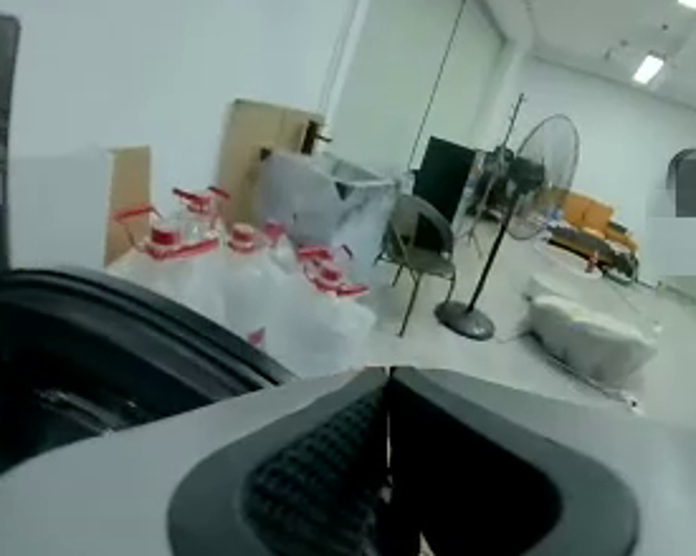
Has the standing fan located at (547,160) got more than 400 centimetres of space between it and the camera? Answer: No.
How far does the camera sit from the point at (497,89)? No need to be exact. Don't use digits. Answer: Four hundred sixty-one centimetres.
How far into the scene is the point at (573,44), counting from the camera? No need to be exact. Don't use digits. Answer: Four hundred twenty centimetres.
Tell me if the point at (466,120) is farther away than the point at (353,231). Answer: Yes.
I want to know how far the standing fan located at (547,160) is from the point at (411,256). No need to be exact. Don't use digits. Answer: One hundred two centimetres.
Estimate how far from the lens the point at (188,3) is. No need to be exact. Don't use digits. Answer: One hundred nine centimetres.
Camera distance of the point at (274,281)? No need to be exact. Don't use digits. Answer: One hundred ten centimetres.
